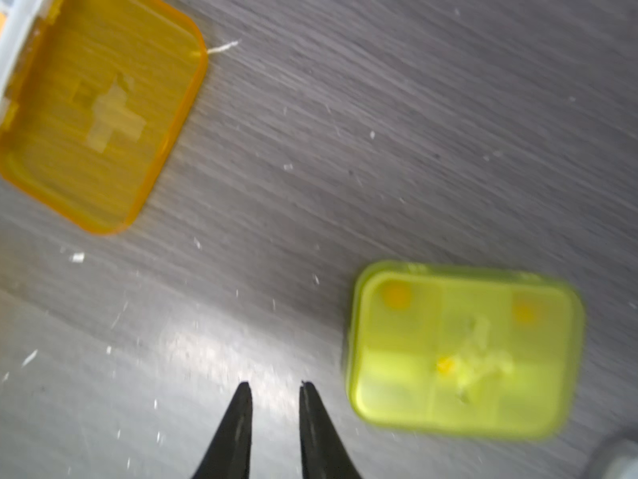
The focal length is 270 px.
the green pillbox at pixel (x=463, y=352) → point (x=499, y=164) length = 85 millimeters
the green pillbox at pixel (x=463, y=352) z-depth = 141 millimeters
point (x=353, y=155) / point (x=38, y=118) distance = 149 millimeters
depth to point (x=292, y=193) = 128 millimeters
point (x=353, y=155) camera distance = 129 millimeters
